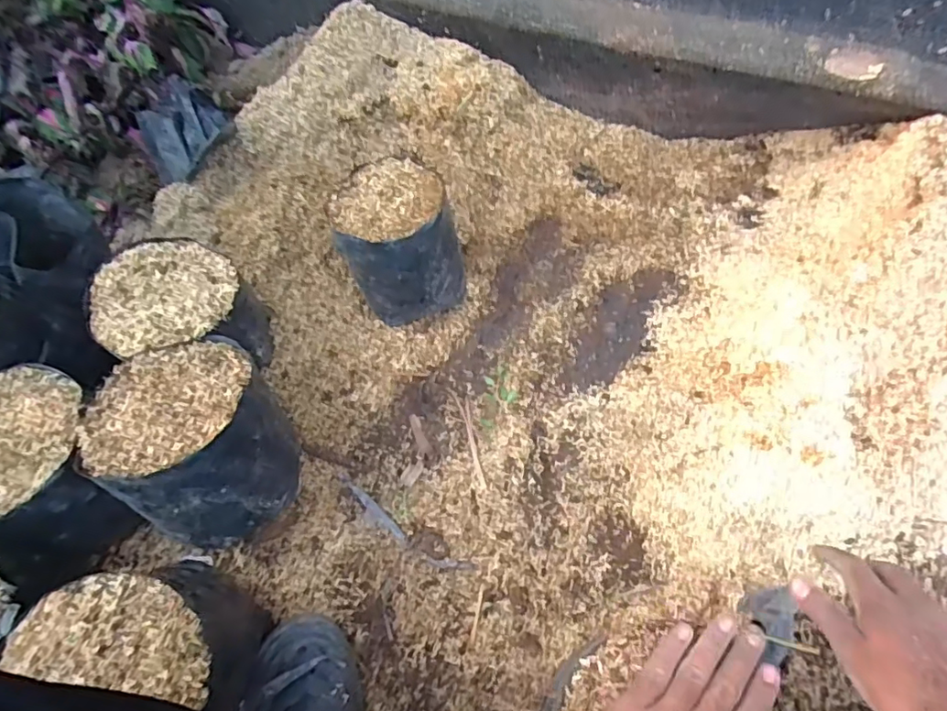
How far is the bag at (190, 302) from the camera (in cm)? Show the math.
Opposite edges: (85, 302), (268, 315)
True span ≈ 21.4 cm
Span in pixels = √((268 − 85)² + (315 − 302)²) = 183 px
Focal length ≈ 560 px
Depth = focal length × true span / span in pixels = 560 × 21.4 / 183 = 65.5 cm
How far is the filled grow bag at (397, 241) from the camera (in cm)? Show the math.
Opposite edges: (373, 162), (419, 320)
True span ≈ 21.9 cm
Span in pixels = √((419 − 373)² + (320 − 162)²) = 165 px
Depth = focal length × true span / span in pixels = 560 × 21.9 / 165 = 74.3 cm
